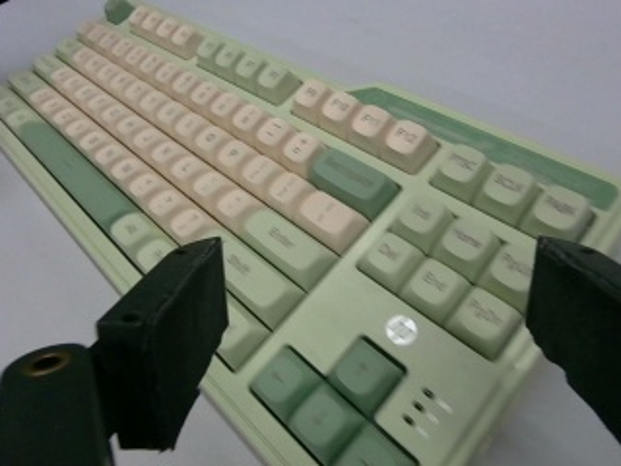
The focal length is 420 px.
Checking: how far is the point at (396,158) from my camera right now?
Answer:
17.2 cm
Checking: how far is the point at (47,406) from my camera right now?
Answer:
5.7 cm
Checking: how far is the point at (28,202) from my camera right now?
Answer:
26.5 cm
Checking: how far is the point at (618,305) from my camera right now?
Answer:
6.7 cm
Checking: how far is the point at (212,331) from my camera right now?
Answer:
9.0 cm
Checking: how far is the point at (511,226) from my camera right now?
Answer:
14.8 cm
